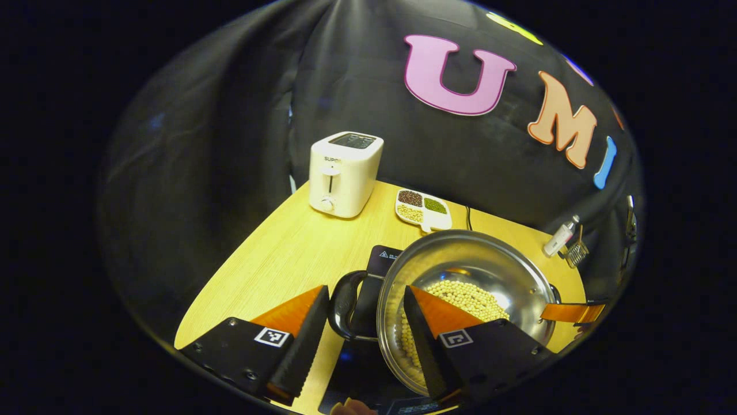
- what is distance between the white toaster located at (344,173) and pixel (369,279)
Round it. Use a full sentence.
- A straight line from the white toaster located at (344,173) to pixel (369,279) would be 20 cm long.
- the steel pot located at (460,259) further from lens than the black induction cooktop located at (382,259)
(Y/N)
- N
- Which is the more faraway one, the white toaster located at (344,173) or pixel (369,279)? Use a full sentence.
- Depth comparison of the white toaster located at (344,173) and pixel (369,279): the farther is the white toaster located at (344,173).
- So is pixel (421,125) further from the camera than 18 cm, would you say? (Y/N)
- Y
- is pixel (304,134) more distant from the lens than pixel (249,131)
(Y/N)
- Y
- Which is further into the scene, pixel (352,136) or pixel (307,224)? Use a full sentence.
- Of pixel (352,136) and pixel (307,224), the more distant from the viewpoint is pixel (352,136).
